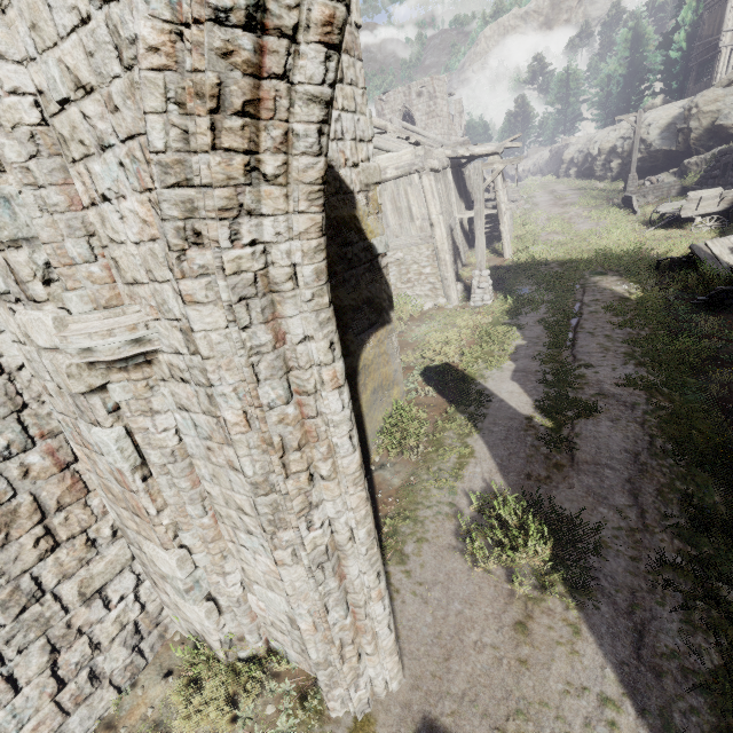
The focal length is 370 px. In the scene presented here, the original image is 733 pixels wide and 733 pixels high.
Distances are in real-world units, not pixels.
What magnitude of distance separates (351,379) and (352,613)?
3938 millimetres

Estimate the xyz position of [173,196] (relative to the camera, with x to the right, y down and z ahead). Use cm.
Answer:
(-108, -95, 205)

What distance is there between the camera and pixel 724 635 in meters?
4.22

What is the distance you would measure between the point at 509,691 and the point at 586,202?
2636 cm

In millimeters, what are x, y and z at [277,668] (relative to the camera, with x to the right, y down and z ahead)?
(-1178, 4005, 4863)

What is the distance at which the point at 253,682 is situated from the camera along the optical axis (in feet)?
16.0

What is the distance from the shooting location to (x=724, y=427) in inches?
263

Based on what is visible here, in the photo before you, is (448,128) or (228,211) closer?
(228,211)

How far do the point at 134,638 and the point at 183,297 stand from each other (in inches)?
217

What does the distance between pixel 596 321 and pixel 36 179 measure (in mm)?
12273

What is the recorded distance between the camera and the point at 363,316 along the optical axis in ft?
23.5

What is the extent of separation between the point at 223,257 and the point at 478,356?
30.9 ft

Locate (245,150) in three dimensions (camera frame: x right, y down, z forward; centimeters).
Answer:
(-64, -114, 194)

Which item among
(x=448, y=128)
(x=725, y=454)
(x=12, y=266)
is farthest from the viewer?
(x=448, y=128)

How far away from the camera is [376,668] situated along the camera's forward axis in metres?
4.08

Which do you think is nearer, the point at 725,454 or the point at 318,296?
the point at 318,296

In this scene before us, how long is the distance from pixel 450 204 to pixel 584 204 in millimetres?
12279

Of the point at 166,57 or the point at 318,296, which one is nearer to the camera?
the point at 166,57

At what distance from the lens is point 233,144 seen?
1903 mm

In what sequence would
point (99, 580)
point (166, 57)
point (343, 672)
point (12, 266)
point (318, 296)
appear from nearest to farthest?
1. point (166, 57)
2. point (318, 296)
3. point (12, 266)
4. point (343, 672)
5. point (99, 580)

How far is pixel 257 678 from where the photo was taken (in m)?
4.76

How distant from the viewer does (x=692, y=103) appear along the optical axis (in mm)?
23938

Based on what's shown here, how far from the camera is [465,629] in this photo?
4758mm
